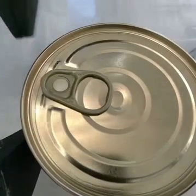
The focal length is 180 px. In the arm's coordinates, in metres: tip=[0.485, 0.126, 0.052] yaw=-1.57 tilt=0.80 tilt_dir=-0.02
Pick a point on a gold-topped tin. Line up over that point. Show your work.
Gold-topped tin: at (120, 109)
Where the gripper would land: (116, 127)
Gap right in the picture ≈ -0.001 m
Gap up in the picture ≈ 0.002 m
Picture right, in the arm's axes = (cos(yaw), sin(yaw)) = (cos(-1.57), sin(-1.57)) = (0.001, -1.000)
Picture up, in the arm's axes = (-sin(yaw), cos(yaw)) = (1.000, 0.001)
Move = gap right × picture right + gap up × picture up = -0.001 × (0.001, -1.000) + 0.002 × (1.000, 0.001) = (0.002, 0.001) m
Target = tip + move = (0.485, 0.126) + (0.002, 0.001) = (0.487, 0.127) m
Length of the move = √(0.002² + 0.001²) = 0.002 m
Lined up already (within 0.02 m)? 0.002 < 0.02, so yes
